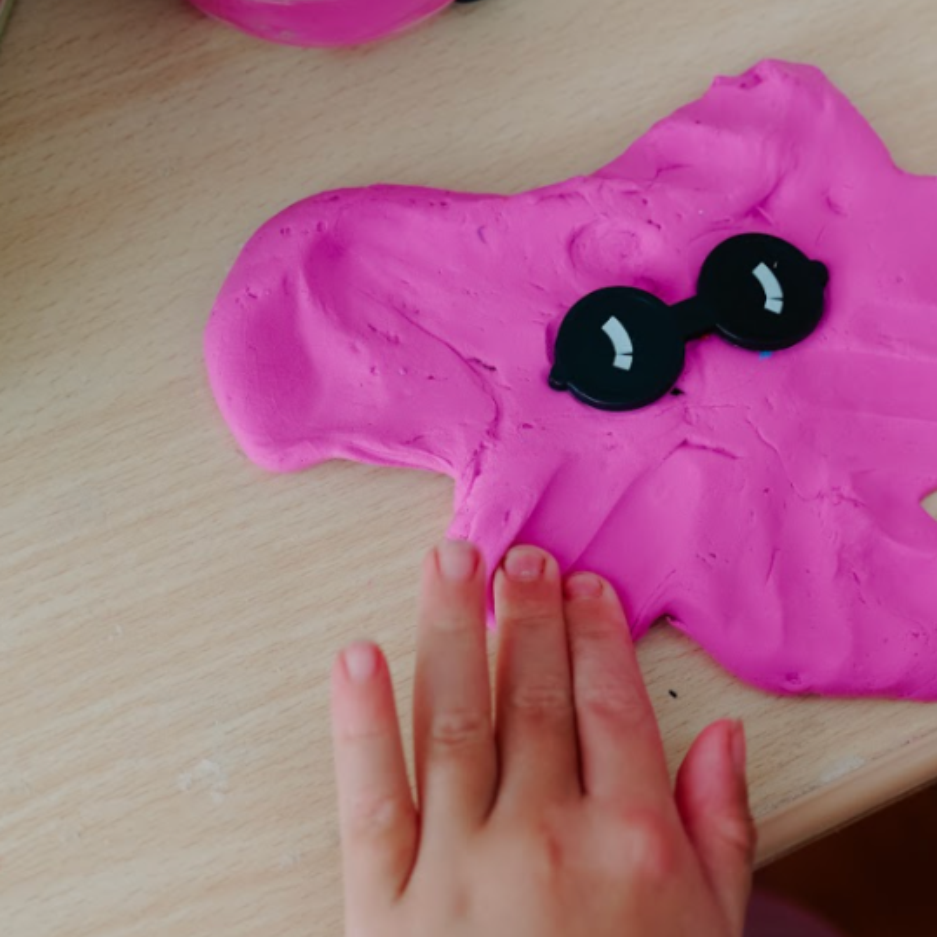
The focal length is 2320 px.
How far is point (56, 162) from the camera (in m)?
0.378
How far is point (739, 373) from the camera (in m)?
0.371
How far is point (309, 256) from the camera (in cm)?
36.7
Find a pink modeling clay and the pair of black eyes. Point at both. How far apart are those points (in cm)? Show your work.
Pink modeling clay: pixel (734, 431), depth ≈ 36.8 cm
Pair of black eyes: pixel (659, 335), depth ≈ 36.7 cm
Gap across the image ≈ 1.9 cm
Depth gap = 36.8 - 36.7 = 0.1 cm
Straight-line distance = √(gap across the image² + depth gap²) = √(1.9² + 0.1²) = 1.9 cm
